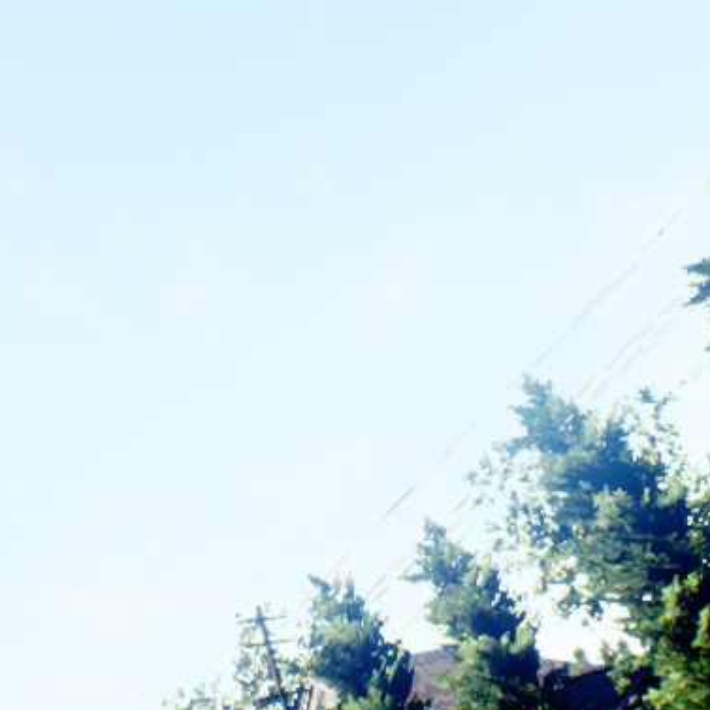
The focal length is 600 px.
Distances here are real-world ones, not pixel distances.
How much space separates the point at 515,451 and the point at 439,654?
21742mm

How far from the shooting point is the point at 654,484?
1534cm

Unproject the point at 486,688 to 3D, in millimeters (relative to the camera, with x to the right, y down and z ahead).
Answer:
(3413, 8553, 15597)

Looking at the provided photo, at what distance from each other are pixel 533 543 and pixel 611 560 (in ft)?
79.2

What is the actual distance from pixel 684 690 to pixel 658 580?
213 centimetres

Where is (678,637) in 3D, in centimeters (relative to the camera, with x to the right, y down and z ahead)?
(683, 594, 1274)

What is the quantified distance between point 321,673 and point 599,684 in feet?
66.3

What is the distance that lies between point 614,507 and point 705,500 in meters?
55.2

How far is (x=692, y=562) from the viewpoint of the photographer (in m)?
13.3

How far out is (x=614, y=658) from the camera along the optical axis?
220 ft

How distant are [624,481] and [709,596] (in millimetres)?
2932

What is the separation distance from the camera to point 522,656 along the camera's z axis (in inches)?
630

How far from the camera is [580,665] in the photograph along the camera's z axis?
33471 mm

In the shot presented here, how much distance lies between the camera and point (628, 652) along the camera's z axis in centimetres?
7156

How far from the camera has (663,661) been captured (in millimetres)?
13209

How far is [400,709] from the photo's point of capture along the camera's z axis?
63.6 ft

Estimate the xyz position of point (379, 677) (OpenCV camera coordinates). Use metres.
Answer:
(0.85, 10.64, 20.09)

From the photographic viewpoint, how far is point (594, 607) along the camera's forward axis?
34797 mm
